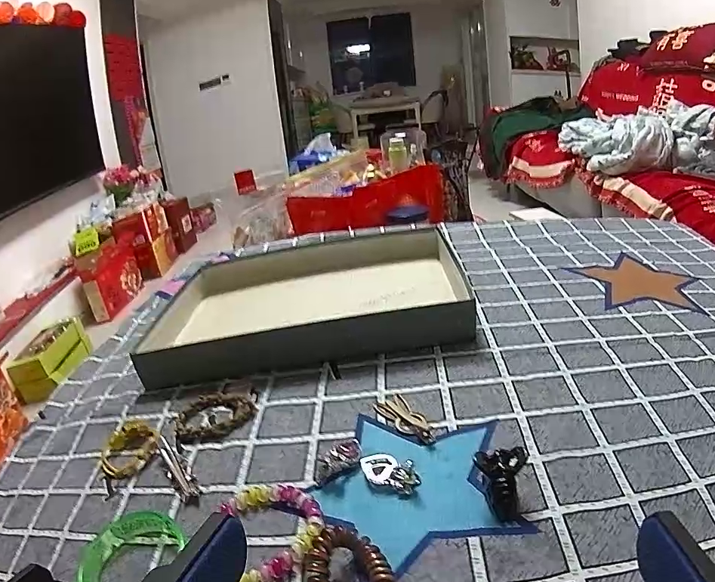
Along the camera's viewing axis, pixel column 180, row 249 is 3016 millimetres out.
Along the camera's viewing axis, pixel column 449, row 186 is 1135 millimetres out.
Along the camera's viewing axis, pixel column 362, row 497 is 229 millimetres out.
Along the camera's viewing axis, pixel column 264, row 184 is 1153 millimetres out.
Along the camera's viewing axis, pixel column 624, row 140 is 1424 millimetres out.
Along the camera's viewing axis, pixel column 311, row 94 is 5678 millimetres out.
